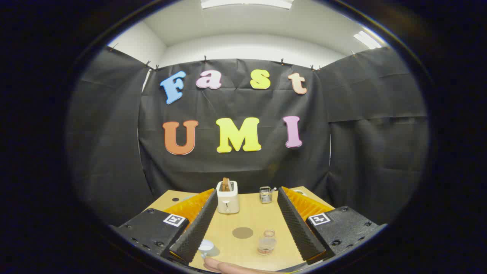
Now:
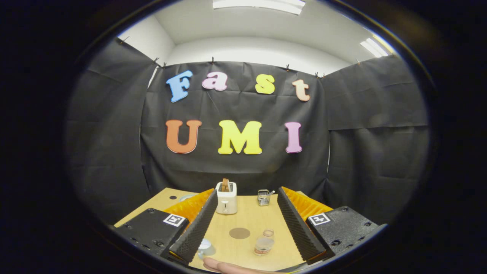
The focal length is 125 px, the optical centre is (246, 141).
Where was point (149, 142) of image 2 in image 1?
[148, 146]
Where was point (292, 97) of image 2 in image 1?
[289, 91]
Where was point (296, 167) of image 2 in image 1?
[298, 162]
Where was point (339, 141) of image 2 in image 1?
[340, 133]
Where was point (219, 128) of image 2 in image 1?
[217, 127]
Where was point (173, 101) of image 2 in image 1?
[168, 103]
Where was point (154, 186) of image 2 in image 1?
[156, 189]
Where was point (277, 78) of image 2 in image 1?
[272, 73]
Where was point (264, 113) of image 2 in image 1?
[261, 109]
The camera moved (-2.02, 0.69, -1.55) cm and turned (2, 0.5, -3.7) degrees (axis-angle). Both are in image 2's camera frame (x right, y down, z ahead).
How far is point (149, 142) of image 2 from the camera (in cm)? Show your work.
Match in image 1: (148, 146)
Lens distortion: too large to triangulate
Estimated depth ≈ 85.4 cm
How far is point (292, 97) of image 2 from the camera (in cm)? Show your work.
Match in image 1: (289, 91)
Lens distortion: too large to triangulate
Estimated depth ≈ 108.1 cm
